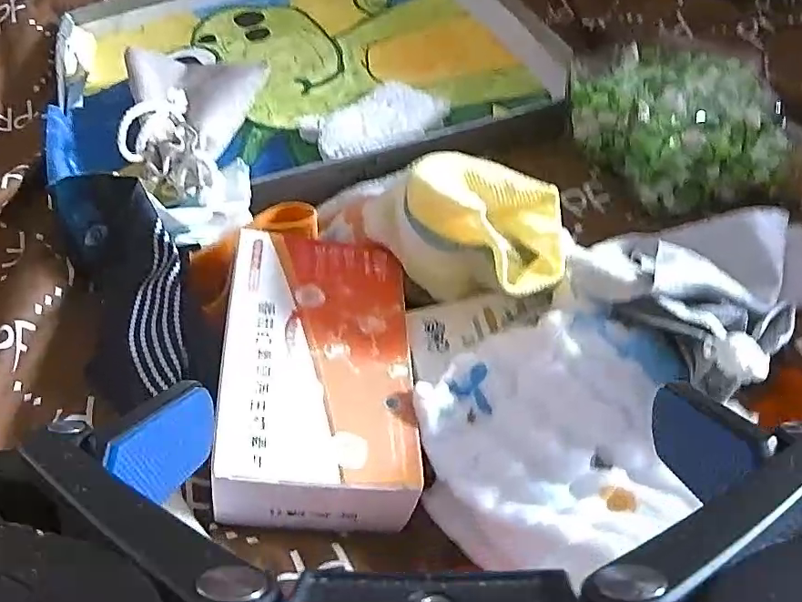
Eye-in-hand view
Query: If this photo were rotated 90 degrees counterclockwise, would the grey sock at (690, 278) be above or below the yellow sock at (479, 225)?
Result: above
Query: Would the dark striped sock at (144, 296) be on the right or left hand side of a person looking over the camera's shoulder?
Result: left
Query: If someone named the wrong side of the grey sock at (690, 278) for the dark striped sock at (144, 296) from the camera's view, which side would a correction say: left or right?
Result: left
